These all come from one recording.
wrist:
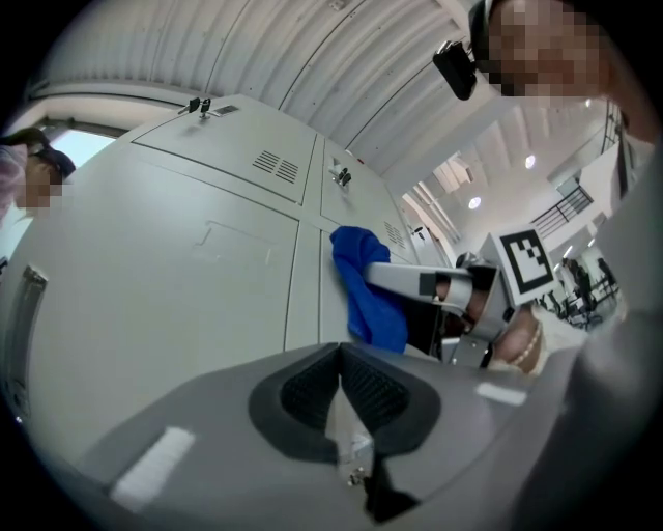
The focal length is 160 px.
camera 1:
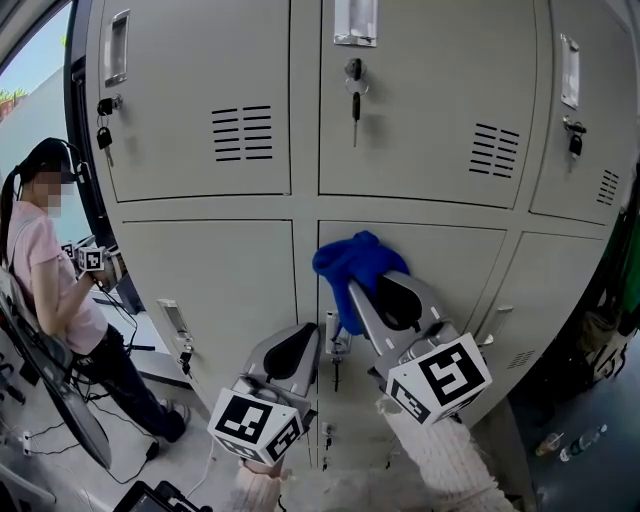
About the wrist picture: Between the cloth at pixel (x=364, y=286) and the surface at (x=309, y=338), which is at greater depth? The farther one is the cloth at pixel (x=364, y=286).
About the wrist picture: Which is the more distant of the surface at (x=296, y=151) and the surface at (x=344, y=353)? It would be the surface at (x=296, y=151).
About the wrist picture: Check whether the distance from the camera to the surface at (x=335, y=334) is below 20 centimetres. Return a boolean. true
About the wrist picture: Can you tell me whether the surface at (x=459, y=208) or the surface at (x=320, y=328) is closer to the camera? Looks like the surface at (x=320, y=328).
